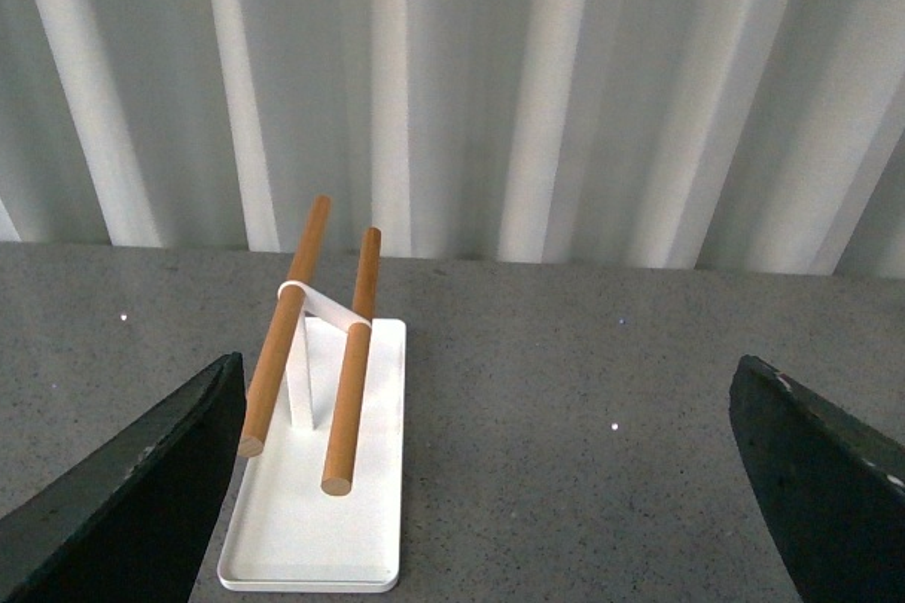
The camera sees the rack at column 323, row 483 at a depth of 11.3 inches.
From the hand camera's perspective, the rack at column 323, row 483 is offset from the gripper centerline by 6.7 inches down.
In the left-right direction, the rack at column 323, row 483 is displaced from the claw by 2.3 inches to the left.
